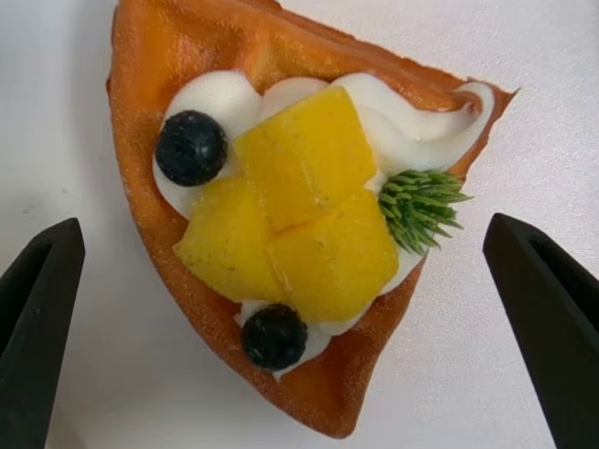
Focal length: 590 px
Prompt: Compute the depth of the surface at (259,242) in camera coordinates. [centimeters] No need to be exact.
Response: 11 cm

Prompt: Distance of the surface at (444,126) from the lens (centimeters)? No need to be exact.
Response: 11 cm

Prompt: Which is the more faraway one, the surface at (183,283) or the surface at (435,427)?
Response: the surface at (435,427)

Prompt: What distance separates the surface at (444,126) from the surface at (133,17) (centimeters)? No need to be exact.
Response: 6 cm

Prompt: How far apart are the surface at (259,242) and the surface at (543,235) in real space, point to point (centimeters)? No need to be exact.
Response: 5 cm

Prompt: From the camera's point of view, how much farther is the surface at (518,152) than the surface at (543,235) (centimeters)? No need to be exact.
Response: 4 cm

